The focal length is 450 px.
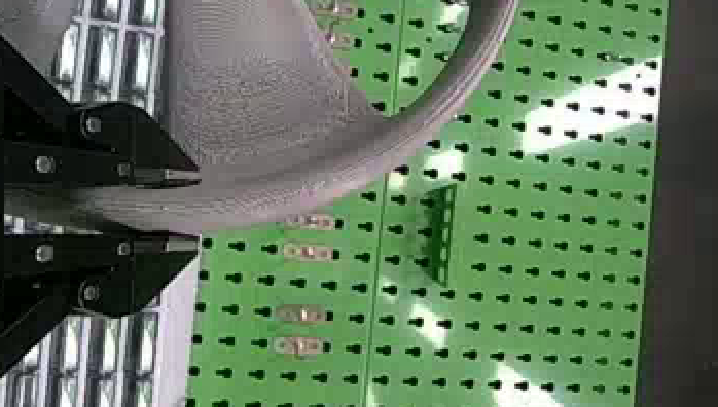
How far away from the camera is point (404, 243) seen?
73.5cm

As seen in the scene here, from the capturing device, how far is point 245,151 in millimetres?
158

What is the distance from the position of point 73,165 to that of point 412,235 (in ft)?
2.144

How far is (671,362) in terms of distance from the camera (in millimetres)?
866

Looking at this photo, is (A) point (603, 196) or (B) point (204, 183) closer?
(B) point (204, 183)

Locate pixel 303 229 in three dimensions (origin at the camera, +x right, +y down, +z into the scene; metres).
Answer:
(-0.088, 0.041, 0.716)

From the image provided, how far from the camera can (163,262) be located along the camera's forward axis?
13.3 centimetres

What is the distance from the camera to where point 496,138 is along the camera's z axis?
29.83 inches

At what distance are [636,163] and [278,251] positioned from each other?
65.5 centimetres

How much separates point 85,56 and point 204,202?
0.526 meters

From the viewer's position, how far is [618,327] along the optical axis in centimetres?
77.4

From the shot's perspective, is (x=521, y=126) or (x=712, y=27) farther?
(x=712, y=27)

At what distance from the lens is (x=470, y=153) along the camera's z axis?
752 millimetres

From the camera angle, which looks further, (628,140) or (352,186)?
(628,140)

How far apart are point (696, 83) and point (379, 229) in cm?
73.5

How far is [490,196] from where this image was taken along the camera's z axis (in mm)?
754

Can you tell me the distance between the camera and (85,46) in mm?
543

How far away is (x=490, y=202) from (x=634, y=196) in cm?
27.8

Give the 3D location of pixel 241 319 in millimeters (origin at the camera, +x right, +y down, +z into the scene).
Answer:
(-183, 183, 702)

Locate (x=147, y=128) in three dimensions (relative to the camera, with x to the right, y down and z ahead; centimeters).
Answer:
(-5.9, -2.1, 12.6)

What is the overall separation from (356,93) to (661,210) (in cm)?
92.9

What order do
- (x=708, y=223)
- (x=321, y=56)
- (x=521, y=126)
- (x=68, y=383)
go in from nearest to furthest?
(x=321, y=56)
(x=68, y=383)
(x=521, y=126)
(x=708, y=223)

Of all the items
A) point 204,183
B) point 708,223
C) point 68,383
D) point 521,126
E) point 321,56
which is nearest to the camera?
point 204,183
